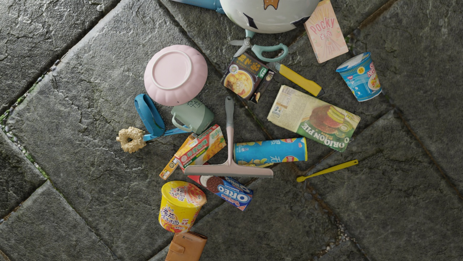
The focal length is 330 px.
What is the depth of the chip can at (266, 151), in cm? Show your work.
Edges: (233, 155), (306, 148)
Real size across the view: about 21.8 cm
Apparent size = sqrt((306 - 233)^2 + (155 - 148)^2) = 73 px
Depth = focal length * real size / apparent size = 330 * 21.8 / 73 = 98.5 cm
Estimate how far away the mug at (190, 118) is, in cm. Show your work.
Edges: (173, 106), (203, 132)
Real size across the view: about 11.4 cm
Apparent size = sqrt((203 - 173)^2 + (132 - 106)^2) = 40 px
Depth = focal length * real size / apparent size = 330 * 11.4 / 40 = 94.0 cm
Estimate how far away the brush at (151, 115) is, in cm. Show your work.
Edges: (138, 94), (160, 136)
Real size across the view: about 14.0 cm
Apparent size = sqrt((160 - 138)^2 + (136 - 94)^2) = 47 px
Depth = focal length * real size / apparent size = 330 * 14.0 / 47 = 98.3 cm
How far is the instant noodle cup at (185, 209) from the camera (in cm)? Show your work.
Edges: (182, 181), (182, 232)
Real size across the view: about 15.8 cm
Apparent size = 232 - 181 = 51 px
Depth = focal length * real size / apparent size = 330 * 15.8 / 51 = 102.2 cm
